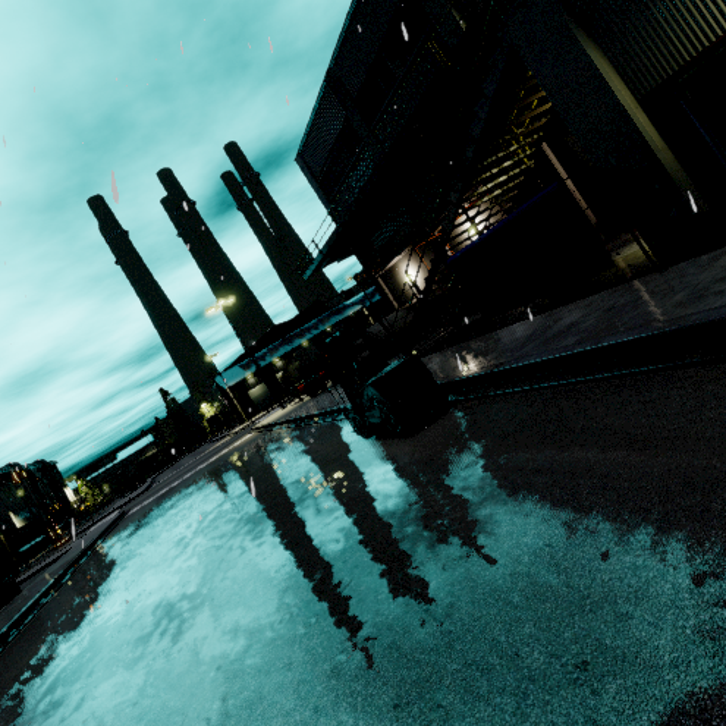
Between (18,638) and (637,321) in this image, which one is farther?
(18,638)

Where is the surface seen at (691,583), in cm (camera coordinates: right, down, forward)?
(162, 109, 257)

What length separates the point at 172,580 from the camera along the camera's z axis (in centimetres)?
851

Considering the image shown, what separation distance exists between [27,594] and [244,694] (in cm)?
2020

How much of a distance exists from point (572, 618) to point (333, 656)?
5.97ft

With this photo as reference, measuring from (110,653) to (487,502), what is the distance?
5902mm

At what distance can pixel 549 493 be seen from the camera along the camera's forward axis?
13.4ft

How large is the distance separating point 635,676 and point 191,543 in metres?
10.1

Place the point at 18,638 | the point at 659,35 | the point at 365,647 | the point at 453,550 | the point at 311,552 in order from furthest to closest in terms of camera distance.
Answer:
the point at 18,638 > the point at 659,35 > the point at 311,552 > the point at 453,550 > the point at 365,647

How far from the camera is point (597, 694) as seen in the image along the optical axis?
230 cm

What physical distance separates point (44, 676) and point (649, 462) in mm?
9157

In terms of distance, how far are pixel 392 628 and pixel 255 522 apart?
5.89 m

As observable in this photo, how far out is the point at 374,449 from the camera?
8.95 metres

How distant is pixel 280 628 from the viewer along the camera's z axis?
4.53 metres

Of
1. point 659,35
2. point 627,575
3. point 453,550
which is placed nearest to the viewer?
point 627,575

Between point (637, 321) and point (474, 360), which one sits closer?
point (637, 321)

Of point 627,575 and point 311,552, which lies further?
point 311,552

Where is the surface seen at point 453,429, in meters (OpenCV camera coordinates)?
(1.33, 0.97, 7.30)

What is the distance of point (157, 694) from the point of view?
468 cm

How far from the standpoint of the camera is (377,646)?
3483 mm

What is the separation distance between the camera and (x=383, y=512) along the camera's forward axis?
18.9 ft

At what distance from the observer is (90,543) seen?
78.4 ft

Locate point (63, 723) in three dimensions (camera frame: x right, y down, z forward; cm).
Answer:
(-340, 406, 530)
